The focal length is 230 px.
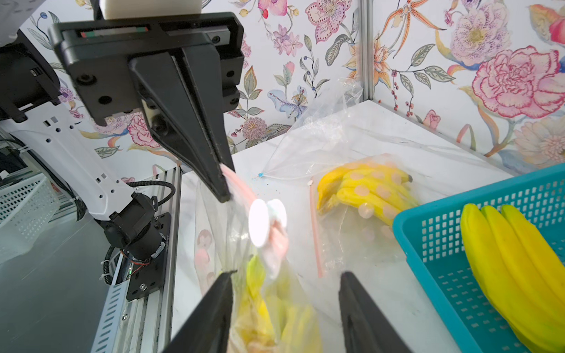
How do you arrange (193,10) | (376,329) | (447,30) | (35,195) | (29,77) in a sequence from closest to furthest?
(376,329), (193,10), (29,77), (447,30), (35,195)

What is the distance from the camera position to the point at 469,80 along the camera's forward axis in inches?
19.43

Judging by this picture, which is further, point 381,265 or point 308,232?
point 308,232

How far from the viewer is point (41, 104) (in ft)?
1.058

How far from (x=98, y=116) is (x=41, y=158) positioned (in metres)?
0.316

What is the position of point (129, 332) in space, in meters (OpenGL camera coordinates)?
(-0.268, -0.253, -0.431)

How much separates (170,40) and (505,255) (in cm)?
41.5

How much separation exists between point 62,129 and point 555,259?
0.680 meters

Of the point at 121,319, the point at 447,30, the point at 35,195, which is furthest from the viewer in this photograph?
the point at 35,195

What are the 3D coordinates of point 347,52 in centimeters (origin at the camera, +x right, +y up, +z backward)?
(23.2, 41.5, -78.9)

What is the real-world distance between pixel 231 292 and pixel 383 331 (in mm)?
59

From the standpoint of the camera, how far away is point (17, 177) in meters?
0.850

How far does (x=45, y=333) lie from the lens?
0.470 m

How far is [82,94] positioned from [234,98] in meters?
0.093

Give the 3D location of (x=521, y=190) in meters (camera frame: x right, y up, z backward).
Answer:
(0.346, -0.018, -0.331)

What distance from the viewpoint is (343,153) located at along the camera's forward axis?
0.644 meters

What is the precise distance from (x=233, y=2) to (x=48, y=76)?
47.8 cm

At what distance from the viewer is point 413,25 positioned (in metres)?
0.577

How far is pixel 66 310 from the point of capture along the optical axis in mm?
496

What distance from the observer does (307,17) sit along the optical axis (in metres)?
0.693

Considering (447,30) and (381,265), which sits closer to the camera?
(381,265)

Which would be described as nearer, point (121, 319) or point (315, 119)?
point (121, 319)

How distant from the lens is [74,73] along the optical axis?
0.105 meters
